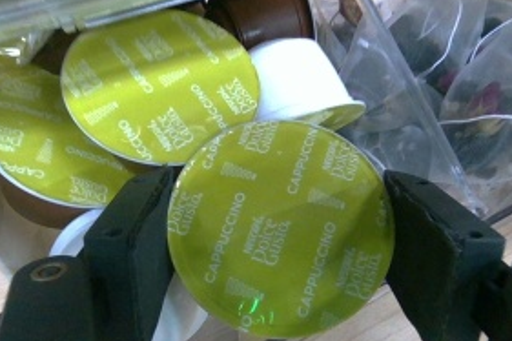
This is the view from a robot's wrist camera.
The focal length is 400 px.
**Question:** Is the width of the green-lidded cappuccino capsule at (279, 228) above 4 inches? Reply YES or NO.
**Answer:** NO

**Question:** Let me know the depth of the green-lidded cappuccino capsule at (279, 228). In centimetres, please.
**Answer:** 8.4 centimetres

